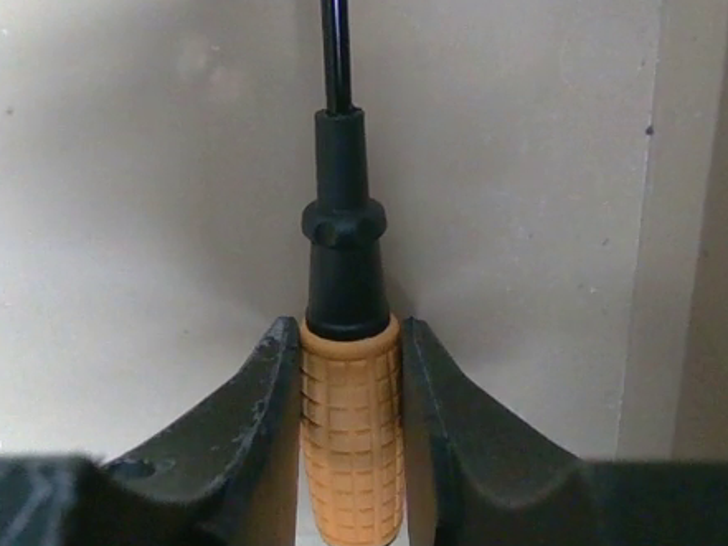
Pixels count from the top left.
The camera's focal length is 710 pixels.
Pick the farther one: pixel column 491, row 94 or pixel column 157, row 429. pixel column 157, row 429
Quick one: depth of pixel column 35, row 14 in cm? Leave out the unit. 13.5
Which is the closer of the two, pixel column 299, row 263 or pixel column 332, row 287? pixel column 332, row 287
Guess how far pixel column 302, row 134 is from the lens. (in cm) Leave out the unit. 14.0
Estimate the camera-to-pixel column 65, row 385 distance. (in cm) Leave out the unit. 16.6
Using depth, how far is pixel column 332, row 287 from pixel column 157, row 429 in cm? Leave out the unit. 6.7
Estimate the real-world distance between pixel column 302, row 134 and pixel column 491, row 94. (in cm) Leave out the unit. 3.7
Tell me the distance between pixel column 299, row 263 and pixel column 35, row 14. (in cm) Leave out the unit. 7.1
